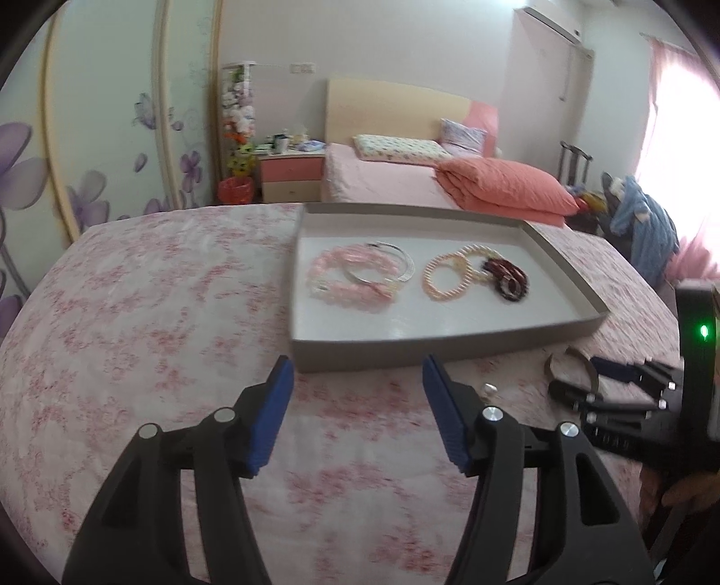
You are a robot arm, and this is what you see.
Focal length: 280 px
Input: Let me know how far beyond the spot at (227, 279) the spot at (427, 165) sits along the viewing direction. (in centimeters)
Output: 144
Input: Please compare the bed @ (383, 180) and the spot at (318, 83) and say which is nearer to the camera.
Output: bed @ (383, 180)
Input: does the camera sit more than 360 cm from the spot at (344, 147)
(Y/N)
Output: N
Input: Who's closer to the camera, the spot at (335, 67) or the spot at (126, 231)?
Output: spot at (126, 231)
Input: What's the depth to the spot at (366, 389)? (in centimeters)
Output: 18
